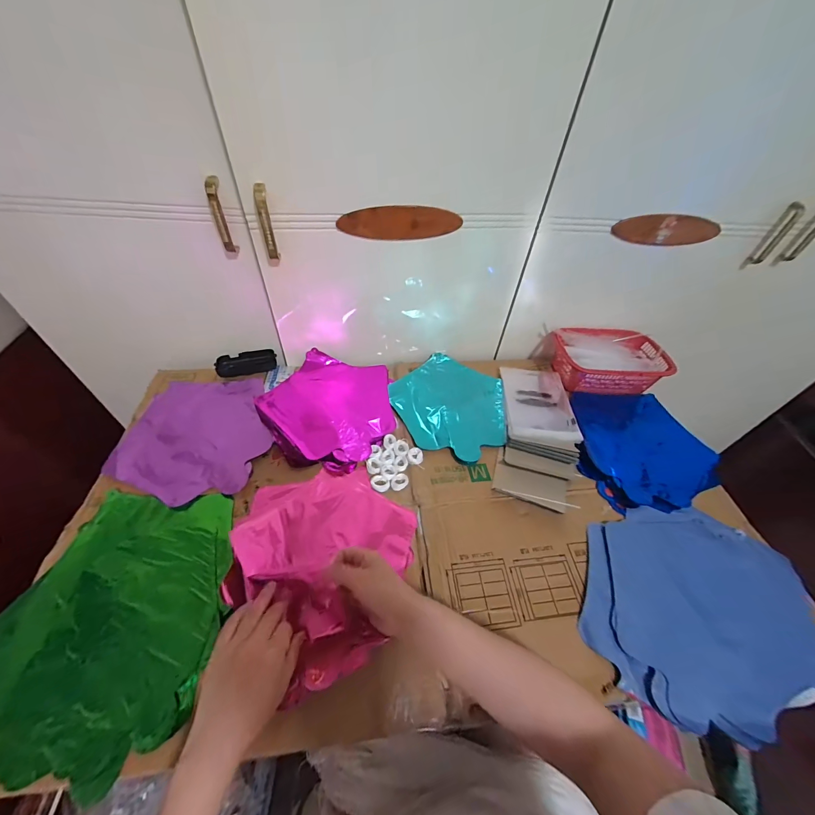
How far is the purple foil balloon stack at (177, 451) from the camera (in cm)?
56.9
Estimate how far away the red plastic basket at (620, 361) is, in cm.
73.1
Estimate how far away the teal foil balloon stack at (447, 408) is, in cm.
65.1
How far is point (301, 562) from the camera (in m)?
0.42
